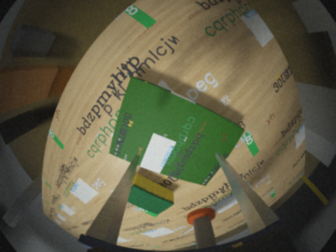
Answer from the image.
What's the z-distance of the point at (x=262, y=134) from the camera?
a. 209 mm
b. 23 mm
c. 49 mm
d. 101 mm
a

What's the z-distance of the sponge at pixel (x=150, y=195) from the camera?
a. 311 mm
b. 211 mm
b

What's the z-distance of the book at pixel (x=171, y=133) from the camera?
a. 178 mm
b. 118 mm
a

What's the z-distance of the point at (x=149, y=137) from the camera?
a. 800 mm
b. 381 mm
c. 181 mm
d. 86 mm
c

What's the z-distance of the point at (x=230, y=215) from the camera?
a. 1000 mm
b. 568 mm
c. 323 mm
c

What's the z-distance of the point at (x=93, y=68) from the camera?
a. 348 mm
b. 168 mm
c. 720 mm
b

